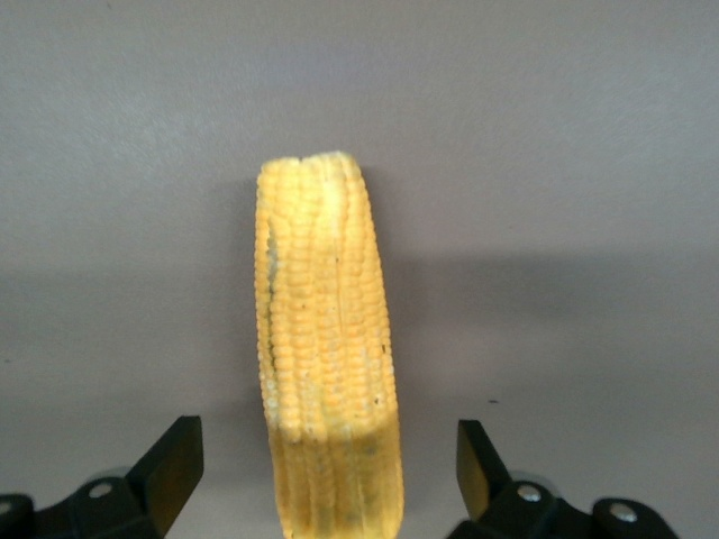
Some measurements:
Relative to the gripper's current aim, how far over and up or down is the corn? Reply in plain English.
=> I'd say 2 mm to the left and 46 mm up.
